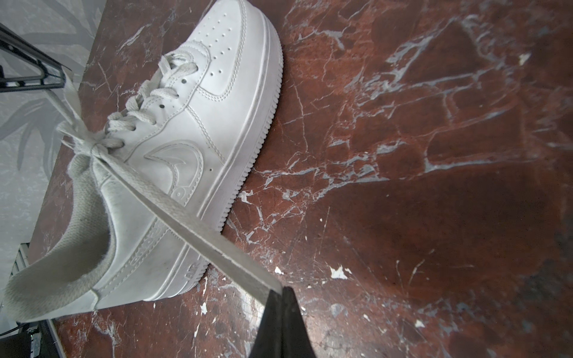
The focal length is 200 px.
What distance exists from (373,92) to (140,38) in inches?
17.28

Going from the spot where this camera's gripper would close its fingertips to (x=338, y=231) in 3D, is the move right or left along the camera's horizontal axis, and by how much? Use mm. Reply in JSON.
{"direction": "right", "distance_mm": 46}

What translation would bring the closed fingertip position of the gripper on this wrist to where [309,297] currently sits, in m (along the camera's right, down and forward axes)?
(0.024, 0.034, 0.062)

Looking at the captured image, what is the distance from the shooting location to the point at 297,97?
0.621ft

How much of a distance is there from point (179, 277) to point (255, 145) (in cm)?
12.8

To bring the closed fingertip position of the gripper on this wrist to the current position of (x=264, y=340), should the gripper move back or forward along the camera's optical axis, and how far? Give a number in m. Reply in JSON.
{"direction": "back", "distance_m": 0.031}

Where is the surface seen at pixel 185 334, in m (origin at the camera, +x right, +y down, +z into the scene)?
(-0.097, 0.150, 0.210)

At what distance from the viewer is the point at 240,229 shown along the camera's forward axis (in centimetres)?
19.7

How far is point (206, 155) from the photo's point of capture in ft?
0.532

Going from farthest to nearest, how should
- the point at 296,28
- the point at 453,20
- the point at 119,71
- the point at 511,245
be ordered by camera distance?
the point at 119,71
the point at 296,28
the point at 453,20
the point at 511,245

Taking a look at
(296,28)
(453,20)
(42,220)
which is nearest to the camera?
(453,20)

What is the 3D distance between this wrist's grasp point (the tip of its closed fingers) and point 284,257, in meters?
0.077

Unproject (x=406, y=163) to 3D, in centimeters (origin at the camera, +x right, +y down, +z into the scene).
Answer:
(8.7, -1.1, 13.8)

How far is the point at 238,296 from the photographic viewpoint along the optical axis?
18.6cm

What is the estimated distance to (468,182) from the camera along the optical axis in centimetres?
12.1

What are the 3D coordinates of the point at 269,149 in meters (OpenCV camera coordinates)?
(-0.010, -0.028, 0.196)

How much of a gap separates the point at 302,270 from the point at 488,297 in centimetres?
10.9

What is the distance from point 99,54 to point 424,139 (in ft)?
2.186

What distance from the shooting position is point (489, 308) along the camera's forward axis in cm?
10.9

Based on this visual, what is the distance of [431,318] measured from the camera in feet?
0.393

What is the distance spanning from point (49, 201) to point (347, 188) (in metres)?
0.684

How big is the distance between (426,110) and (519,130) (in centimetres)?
4.6

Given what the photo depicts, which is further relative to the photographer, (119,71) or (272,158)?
(119,71)

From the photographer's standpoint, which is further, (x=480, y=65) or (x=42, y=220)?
(x=42, y=220)

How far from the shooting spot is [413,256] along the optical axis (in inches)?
5.06

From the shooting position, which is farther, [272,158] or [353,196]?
[272,158]

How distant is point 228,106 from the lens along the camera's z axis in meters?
0.164
